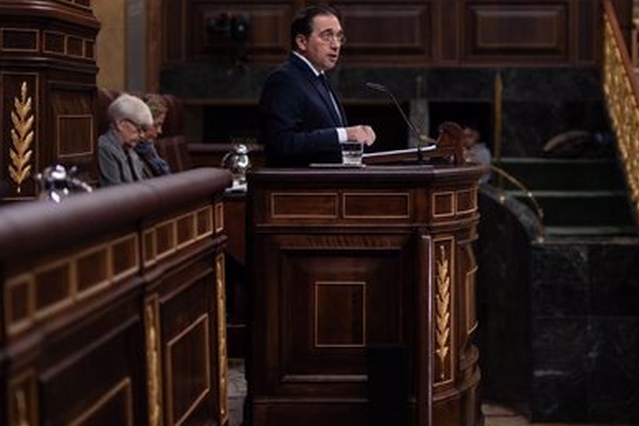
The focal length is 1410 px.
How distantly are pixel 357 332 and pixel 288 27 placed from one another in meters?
5.62

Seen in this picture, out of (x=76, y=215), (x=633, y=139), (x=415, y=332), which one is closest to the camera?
(x=76, y=215)

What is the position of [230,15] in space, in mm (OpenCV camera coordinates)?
(-592, -1311, 9374)

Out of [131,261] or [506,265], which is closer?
[131,261]

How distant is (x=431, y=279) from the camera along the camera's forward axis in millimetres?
3876

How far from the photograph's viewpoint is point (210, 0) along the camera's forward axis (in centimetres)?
948

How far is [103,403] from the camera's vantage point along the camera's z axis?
2102mm

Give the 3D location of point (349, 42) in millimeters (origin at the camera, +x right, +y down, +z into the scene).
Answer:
(196, -1129, 9298)

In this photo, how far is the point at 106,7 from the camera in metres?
10.2

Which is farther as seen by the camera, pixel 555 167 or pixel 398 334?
pixel 555 167

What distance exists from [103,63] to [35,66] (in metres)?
5.73

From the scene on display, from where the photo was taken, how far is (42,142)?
450 cm

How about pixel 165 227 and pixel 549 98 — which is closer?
pixel 165 227

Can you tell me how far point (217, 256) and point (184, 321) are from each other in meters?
0.43

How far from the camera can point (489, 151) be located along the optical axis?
931 centimetres

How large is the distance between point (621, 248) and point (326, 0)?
289 cm

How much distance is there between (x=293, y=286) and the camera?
3952 mm

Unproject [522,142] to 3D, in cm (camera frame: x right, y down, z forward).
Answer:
(133, -46, 922)

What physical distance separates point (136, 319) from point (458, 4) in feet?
24.1

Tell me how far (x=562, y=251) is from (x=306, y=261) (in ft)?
12.9

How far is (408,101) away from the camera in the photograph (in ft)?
30.6

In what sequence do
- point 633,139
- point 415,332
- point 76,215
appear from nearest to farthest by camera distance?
1. point 76,215
2. point 415,332
3. point 633,139

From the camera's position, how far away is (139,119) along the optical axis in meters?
4.66
